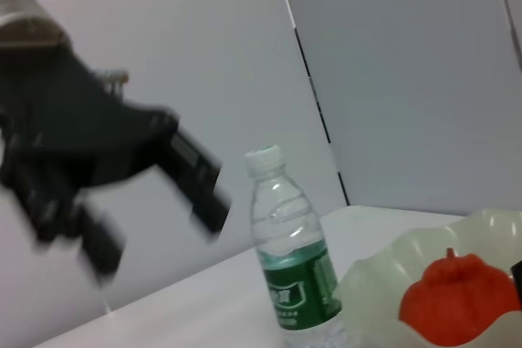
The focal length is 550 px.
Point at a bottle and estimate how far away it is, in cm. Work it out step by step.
Location: (289, 260)
Edges: (259, 262), (326, 242)
Span in the image = √((326 - 259)² + (262 - 242)²) = 70 px
Real span ≈ 5.9 cm
Depth = focal length · real span / span in the image = 550 · 5.9 / 70 = 46.4 cm
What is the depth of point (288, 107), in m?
0.910
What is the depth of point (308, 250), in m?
0.460
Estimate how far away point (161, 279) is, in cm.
81.9
